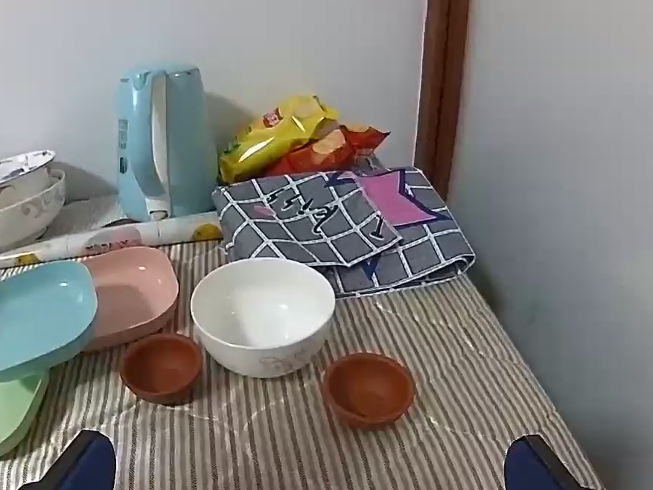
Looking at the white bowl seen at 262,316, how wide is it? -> 11.6 cm
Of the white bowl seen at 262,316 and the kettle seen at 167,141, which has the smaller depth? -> The white bowl
